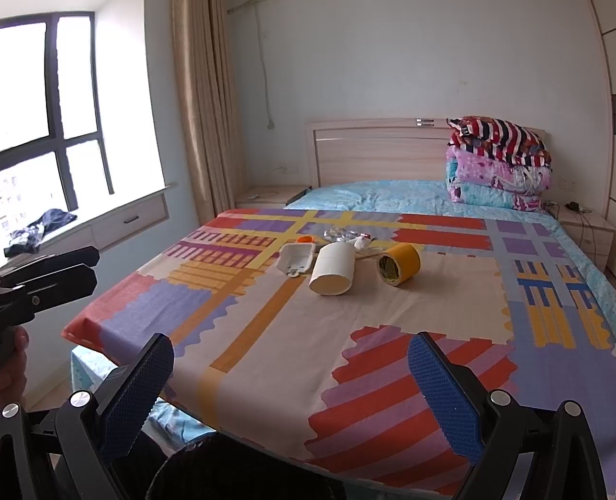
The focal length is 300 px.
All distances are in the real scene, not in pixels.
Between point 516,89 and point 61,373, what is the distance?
3.32 metres

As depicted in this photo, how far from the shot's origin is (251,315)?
1.196ft

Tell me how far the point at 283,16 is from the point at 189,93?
1049mm

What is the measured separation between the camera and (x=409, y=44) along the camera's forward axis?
161.6 cm

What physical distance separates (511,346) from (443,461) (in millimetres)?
149

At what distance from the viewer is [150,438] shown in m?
0.43

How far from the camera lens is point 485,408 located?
64 millimetres

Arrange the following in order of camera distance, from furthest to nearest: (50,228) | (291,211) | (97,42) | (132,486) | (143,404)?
(97,42), (50,228), (291,211), (132,486), (143,404)

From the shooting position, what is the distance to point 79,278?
5.06 inches

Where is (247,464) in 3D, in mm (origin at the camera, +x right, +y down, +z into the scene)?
(-84, 310, 336)

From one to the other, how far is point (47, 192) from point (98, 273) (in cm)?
90.6

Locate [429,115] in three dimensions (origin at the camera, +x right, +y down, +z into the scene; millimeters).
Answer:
(852, -939, 1785)

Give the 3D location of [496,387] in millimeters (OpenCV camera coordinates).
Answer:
(176, 125, 210)

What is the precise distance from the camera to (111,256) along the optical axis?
4.621 ft

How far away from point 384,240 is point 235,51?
245.4cm

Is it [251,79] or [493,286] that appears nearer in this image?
[493,286]

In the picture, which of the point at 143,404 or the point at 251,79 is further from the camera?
the point at 251,79

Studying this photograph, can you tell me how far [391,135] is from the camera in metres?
1.93

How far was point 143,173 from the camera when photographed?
179.6cm

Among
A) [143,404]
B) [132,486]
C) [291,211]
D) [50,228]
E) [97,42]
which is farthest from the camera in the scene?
[97,42]

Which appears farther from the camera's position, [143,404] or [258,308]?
[258,308]

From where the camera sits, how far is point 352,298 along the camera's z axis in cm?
37.1

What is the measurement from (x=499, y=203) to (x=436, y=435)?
161.5 cm
